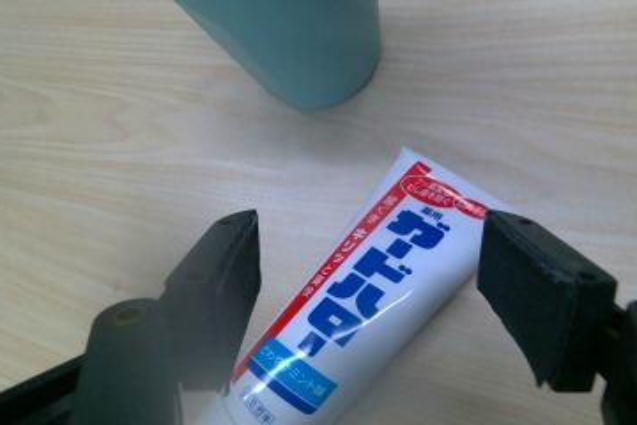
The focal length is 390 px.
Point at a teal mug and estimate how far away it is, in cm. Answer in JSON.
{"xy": [303, 43], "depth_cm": 15.2}
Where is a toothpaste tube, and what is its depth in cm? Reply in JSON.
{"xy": [400, 262], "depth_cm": 14.9}
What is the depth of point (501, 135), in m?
0.177
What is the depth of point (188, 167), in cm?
22.1
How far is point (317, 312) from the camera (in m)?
0.146
